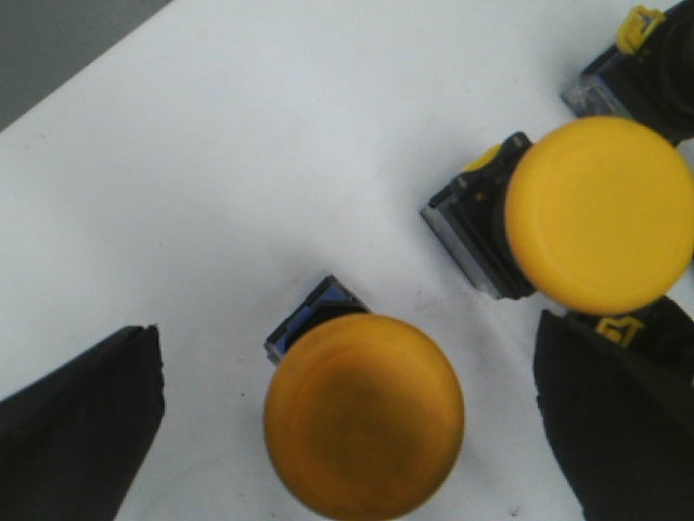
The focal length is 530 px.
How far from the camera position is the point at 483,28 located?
0.591ft

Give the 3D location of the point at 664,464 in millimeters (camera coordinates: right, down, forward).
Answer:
(41, 29, 69)

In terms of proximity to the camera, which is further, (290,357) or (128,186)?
(128,186)

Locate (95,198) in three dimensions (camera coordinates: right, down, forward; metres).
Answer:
(-0.079, -0.012, 0.168)

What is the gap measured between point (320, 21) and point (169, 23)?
4.8 centimetres

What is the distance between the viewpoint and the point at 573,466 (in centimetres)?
9.0

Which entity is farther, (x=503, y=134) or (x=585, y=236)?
(x=503, y=134)

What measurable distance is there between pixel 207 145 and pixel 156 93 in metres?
0.023

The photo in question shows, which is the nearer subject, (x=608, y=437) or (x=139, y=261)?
(x=608, y=437)

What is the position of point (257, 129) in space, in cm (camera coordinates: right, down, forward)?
(-2.9, -3.5, 17.3)

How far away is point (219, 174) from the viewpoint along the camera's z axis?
0.563 feet

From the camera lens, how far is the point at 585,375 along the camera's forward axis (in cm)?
8.8

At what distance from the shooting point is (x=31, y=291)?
6.54 inches

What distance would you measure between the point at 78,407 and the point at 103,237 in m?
0.104

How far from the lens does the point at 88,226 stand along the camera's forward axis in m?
0.168

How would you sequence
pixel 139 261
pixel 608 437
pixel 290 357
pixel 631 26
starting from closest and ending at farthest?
pixel 608 437, pixel 290 357, pixel 631 26, pixel 139 261

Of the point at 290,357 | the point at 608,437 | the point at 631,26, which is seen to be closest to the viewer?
the point at 608,437

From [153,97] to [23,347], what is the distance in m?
0.088

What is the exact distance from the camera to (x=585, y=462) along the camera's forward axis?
8.6 centimetres

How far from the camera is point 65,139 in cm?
16.8

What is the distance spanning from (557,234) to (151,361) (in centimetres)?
7.9

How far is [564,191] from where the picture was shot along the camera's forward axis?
102 millimetres
